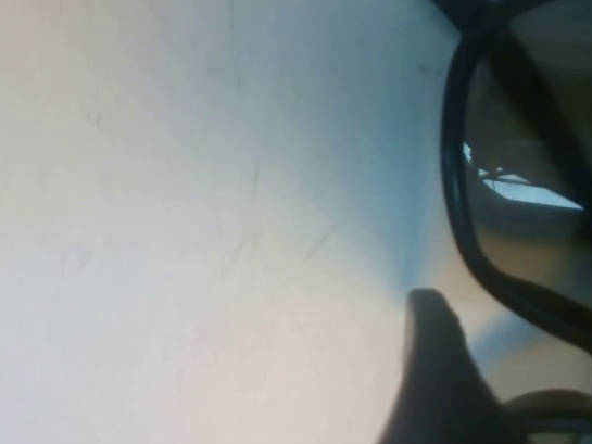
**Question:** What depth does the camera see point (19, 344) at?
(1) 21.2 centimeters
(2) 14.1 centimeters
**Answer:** 2

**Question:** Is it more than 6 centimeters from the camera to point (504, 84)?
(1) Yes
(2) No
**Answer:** 1

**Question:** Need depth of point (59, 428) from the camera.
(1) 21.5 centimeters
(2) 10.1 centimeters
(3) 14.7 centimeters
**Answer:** 3

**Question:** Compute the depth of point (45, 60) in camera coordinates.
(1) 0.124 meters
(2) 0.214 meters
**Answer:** 1

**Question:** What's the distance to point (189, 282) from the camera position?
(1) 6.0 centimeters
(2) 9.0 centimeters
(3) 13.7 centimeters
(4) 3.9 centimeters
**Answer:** 3

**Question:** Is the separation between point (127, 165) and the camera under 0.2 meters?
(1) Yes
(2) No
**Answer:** 1

